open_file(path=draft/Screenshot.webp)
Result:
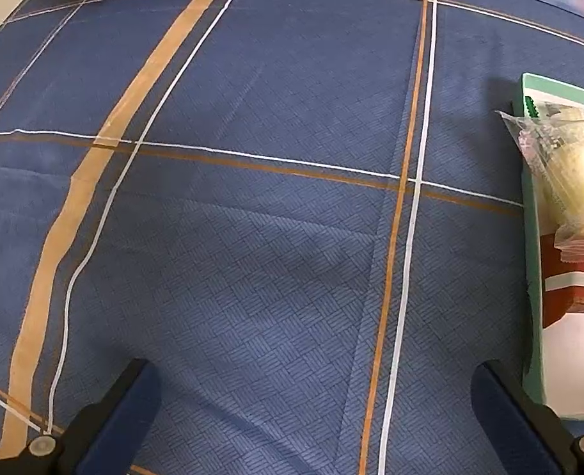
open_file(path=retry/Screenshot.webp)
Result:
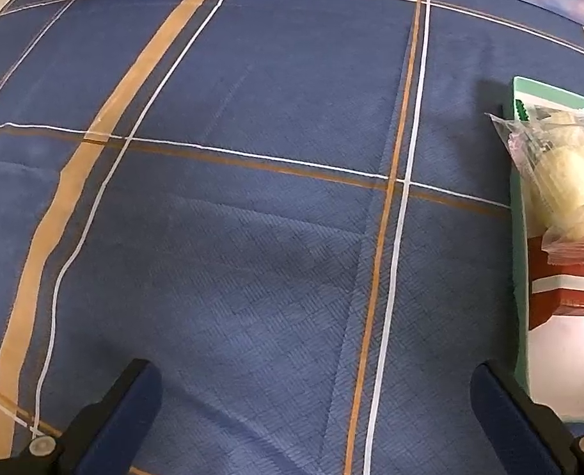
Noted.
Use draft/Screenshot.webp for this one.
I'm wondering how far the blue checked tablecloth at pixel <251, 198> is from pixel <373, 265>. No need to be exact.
The distance of pixel <373, 265> from the blue checked tablecloth at pixel <251, 198> is about 0.09m.

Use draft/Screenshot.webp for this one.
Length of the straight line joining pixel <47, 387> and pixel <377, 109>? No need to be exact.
The straight-line distance between pixel <47, 387> and pixel <377, 109> is 0.29m.

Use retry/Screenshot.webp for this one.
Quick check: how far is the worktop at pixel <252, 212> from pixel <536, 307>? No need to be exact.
Taking depth into account, the worktop at pixel <252, 212> and pixel <536, 307> are 0.18m apart.

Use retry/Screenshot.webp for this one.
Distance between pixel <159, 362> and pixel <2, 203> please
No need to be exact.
In the real scene, pixel <159, 362> and pixel <2, 203> are separated by 0.20m, point to point.

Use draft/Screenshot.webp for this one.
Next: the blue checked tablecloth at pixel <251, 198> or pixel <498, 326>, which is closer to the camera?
Of the two, the blue checked tablecloth at pixel <251, 198> and pixel <498, 326>, the one nearest the camera is pixel <498, 326>.

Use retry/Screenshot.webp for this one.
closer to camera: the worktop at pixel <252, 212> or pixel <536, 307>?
Of pixel <536, 307> and the worktop at pixel <252, 212>, the one nearer the lens is pixel <536, 307>.

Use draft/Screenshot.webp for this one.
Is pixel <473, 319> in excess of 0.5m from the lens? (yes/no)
no

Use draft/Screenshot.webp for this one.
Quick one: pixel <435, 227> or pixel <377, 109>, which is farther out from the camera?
Between pixel <435, 227> and pixel <377, 109>, the one that lies farther from the camera is pixel <377, 109>.

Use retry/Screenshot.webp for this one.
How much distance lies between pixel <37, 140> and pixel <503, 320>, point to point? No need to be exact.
Taking depth into account, pixel <37, 140> and pixel <503, 320> are 0.38m apart.

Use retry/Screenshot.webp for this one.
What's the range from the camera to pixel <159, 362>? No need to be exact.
The depth of pixel <159, 362> is 0.20m.

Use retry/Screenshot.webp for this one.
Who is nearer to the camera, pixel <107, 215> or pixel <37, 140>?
When pixel <107, 215> and pixel <37, 140> are compared by distance to the camera, the closer is pixel <107, 215>.

